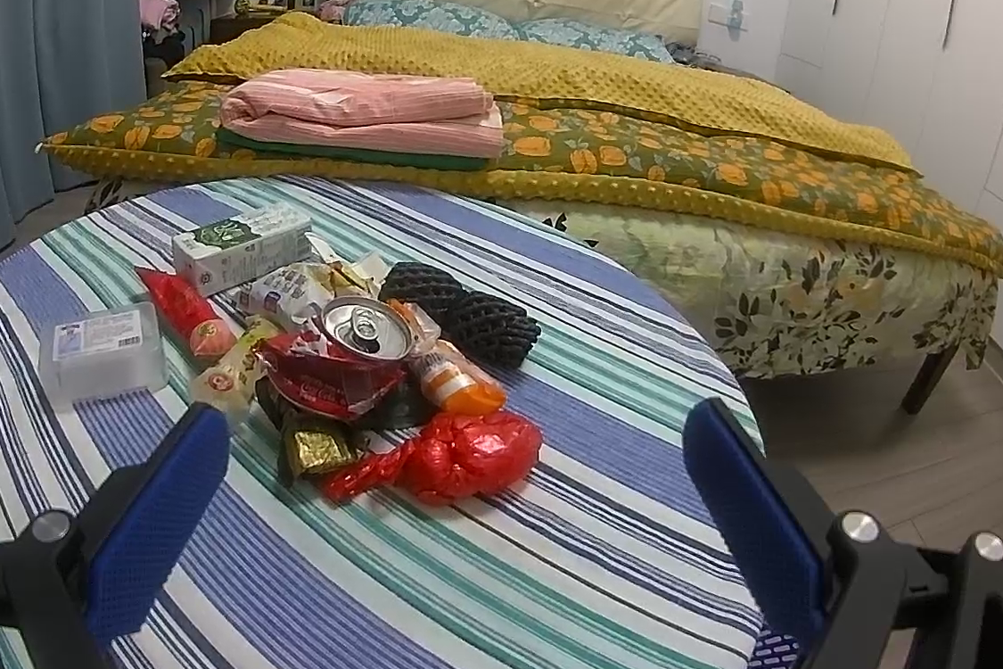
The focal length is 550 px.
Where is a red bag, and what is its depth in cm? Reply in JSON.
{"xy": [460, 456], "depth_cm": 27.9}
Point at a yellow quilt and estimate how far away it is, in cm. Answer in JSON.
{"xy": [530, 73], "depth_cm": 107.2}
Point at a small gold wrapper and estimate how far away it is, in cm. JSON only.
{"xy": [316, 443], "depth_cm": 28.1}
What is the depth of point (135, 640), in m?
0.18
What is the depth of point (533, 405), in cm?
36.1
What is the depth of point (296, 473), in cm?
26.5
